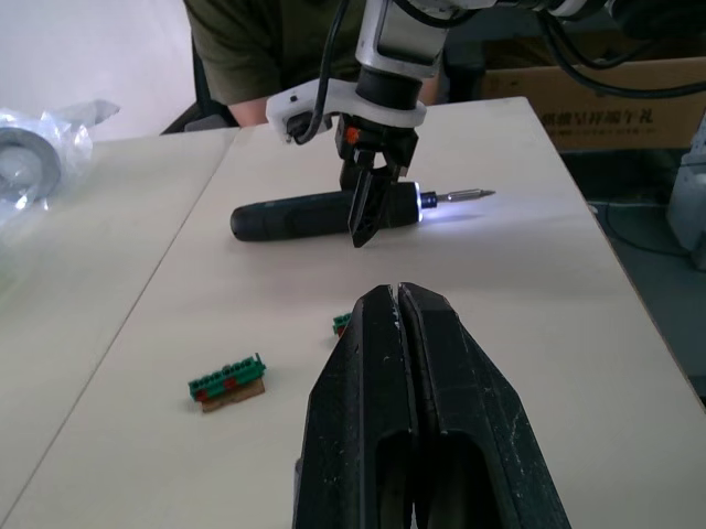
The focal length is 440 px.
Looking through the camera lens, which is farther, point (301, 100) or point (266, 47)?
point (266, 47)

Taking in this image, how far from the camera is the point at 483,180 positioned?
426 millimetres

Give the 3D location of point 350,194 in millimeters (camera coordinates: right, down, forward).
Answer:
(-4, -61, 376)

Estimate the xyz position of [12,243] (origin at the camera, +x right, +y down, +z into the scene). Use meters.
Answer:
(-0.383, -0.024, 0.473)

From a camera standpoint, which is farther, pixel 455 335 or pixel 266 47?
pixel 266 47

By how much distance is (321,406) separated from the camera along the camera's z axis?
2.50 inches

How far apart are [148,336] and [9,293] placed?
0.600 ft

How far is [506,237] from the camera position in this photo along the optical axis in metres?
0.361

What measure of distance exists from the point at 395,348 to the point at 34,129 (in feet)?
1.967

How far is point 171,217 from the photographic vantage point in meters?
0.464

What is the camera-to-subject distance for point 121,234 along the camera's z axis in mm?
455

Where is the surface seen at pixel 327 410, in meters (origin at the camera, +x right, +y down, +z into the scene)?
(-0.004, 0.021, 0.062)

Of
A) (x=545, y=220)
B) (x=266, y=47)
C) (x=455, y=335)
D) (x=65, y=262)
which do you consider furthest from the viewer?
(x=266, y=47)

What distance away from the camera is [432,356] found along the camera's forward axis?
0.221ft

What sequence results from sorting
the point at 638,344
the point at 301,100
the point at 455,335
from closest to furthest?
1. the point at 455,335
2. the point at 638,344
3. the point at 301,100

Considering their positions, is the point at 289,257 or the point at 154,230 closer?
the point at 289,257

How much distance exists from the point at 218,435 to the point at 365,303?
0.227 meters

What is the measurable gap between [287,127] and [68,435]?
261mm

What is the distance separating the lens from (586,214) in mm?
368

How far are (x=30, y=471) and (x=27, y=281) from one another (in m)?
0.220

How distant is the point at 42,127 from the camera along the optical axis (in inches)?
19.98

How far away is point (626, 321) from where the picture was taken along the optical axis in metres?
0.284

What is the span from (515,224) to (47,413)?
38.9 cm
